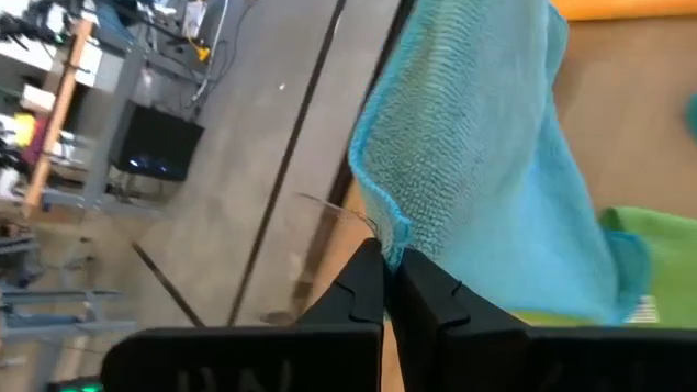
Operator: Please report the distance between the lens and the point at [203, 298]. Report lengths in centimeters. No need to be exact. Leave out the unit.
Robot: 219
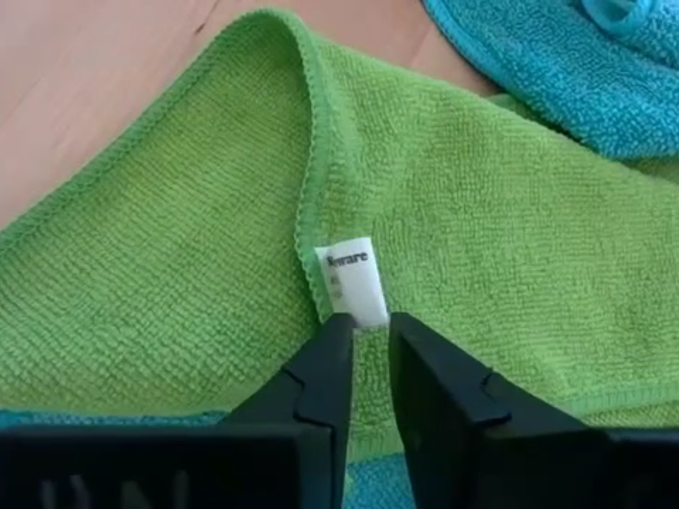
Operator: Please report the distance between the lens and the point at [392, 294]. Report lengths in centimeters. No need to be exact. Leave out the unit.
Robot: 13
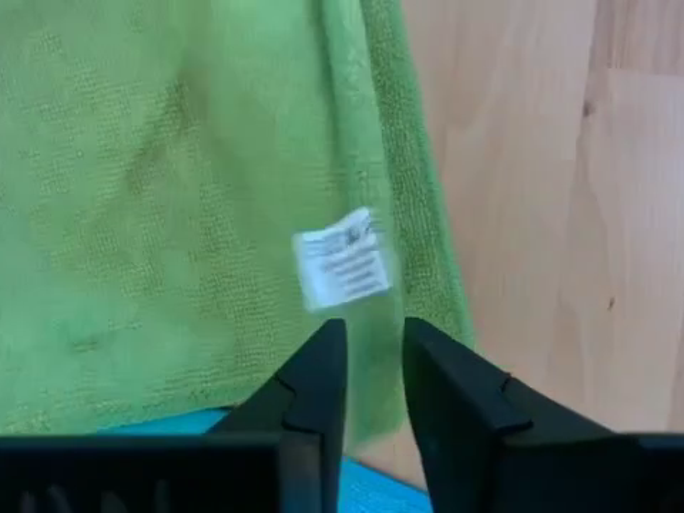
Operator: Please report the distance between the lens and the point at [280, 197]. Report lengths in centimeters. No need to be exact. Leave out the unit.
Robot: 15
